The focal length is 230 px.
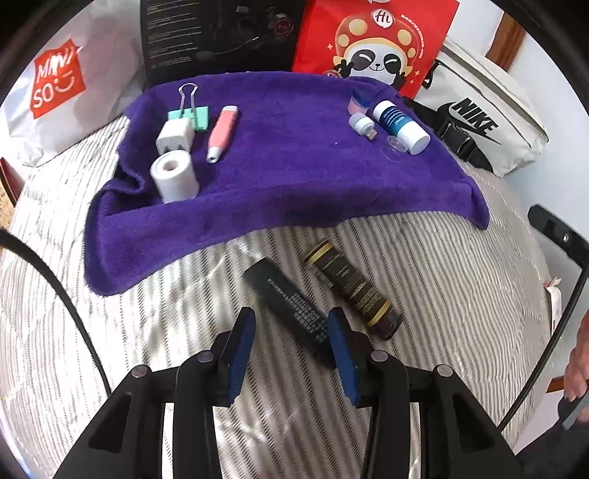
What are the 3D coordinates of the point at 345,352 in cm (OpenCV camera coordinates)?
(2.2, 3.9, 8.4)

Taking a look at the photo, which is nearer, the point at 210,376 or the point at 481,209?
the point at 210,376

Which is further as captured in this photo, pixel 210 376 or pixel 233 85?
pixel 233 85

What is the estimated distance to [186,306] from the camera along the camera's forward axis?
0.12 m

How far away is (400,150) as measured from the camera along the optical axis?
199 millimetres

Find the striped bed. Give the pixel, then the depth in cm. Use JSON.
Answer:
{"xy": [460, 295], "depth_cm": 16.0}

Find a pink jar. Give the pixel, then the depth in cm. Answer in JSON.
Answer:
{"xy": [359, 103], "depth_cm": 21.9}

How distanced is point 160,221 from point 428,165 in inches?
11.01

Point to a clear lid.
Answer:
(394, 147)

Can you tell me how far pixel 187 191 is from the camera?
0.464ft

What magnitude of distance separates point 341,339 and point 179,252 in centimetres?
11.0

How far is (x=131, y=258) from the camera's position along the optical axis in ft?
0.38

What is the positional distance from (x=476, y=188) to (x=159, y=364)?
321 mm

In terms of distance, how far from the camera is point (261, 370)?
11.7 centimetres

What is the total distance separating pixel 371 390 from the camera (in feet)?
0.21

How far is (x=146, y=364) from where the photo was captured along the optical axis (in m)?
0.10

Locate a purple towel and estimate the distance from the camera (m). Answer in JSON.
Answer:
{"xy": [280, 177], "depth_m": 0.173}

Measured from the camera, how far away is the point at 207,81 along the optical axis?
7.56 inches

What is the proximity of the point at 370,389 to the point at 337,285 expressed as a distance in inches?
3.10

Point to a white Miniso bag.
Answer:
[55,92]

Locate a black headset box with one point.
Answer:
(221, 37)

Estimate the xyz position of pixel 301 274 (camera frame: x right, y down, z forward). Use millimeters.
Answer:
(7, 12, 146)

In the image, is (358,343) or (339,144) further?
(339,144)
